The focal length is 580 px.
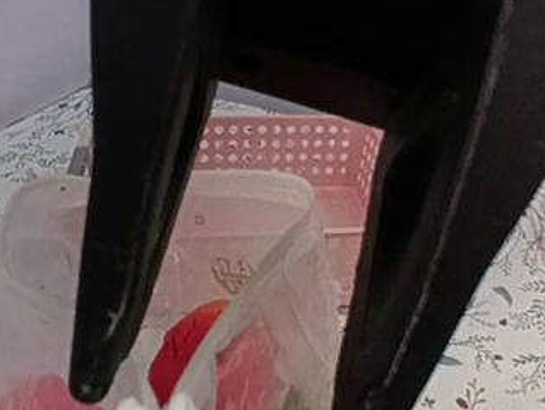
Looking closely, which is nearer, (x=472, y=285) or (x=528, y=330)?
(x=472, y=285)

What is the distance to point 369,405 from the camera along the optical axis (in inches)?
3.04

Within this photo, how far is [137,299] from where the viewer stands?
78 mm

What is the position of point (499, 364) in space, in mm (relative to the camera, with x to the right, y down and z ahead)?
(179, 124, 425)

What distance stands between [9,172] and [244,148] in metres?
0.274

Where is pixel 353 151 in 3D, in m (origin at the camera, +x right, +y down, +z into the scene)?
(0.086, -0.055, 0.608)

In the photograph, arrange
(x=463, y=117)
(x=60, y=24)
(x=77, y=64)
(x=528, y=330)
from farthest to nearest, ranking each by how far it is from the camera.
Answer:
1. (x=77, y=64)
2. (x=60, y=24)
3. (x=528, y=330)
4. (x=463, y=117)

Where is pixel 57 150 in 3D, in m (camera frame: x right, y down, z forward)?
(-0.262, -0.066, 0.678)

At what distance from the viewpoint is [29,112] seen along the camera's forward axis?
0.799 metres

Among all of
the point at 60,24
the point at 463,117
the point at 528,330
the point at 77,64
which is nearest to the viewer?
the point at 463,117

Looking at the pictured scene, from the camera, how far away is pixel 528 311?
1.569 ft

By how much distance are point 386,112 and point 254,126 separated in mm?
479

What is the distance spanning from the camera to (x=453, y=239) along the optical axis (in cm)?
7.3

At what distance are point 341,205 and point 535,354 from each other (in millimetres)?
251

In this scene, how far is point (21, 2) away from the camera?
724mm

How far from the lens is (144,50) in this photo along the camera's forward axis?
0.070 meters

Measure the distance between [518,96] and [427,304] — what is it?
2.9 centimetres

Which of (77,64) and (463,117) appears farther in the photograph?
(77,64)

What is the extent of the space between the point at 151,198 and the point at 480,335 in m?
0.436

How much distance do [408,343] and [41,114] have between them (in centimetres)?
78.6

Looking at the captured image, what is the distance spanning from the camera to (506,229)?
73 millimetres

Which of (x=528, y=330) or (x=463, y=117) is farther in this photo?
(x=528, y=330)

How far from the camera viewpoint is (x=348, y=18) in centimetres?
10.0
